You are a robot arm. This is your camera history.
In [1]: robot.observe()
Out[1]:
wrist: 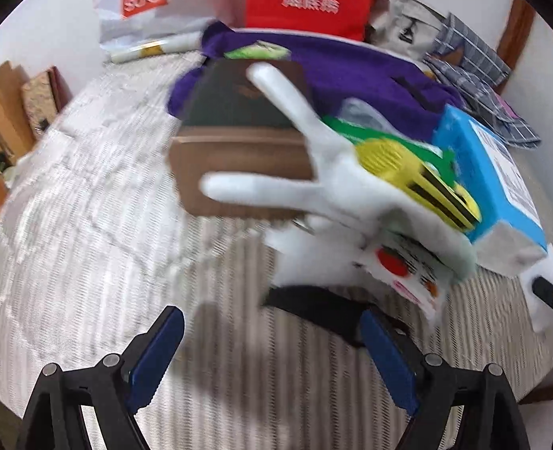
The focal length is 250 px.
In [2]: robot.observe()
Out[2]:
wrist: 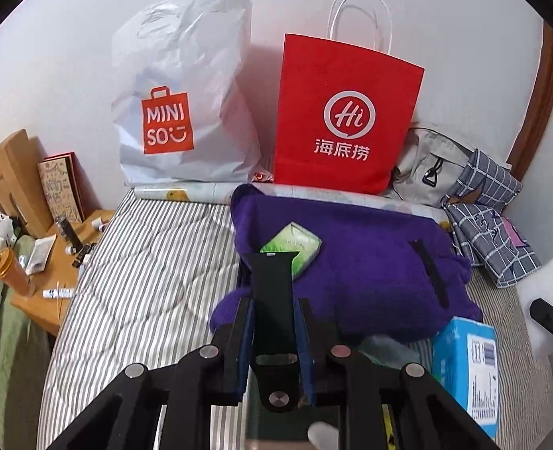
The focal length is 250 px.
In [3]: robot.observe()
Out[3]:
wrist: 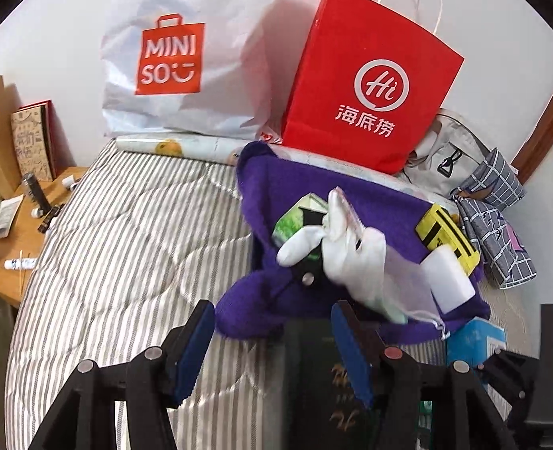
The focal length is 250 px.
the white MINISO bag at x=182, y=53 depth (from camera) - 21.4cm
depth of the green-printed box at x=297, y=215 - 26.4cm
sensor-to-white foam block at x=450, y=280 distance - 24.7cm
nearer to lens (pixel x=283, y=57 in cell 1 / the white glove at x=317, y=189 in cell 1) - The white glove at x=317, y=189 in cell 1
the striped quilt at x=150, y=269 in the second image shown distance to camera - 30.4cm
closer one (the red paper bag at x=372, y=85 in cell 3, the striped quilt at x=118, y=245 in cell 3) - The striped quilt
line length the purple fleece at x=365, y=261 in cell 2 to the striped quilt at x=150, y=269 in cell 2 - 31.1cm
